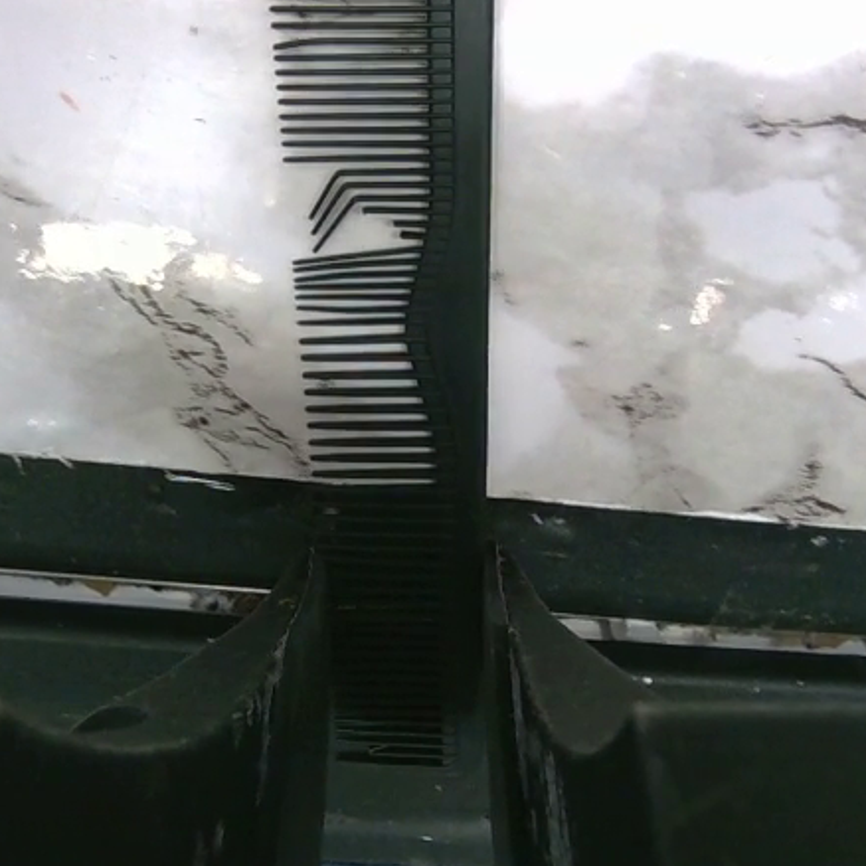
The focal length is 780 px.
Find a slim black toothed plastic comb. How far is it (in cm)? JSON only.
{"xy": [382, 80], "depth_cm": 10.0}
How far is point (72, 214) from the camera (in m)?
0.11
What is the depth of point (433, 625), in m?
0.14
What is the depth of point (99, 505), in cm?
13.0
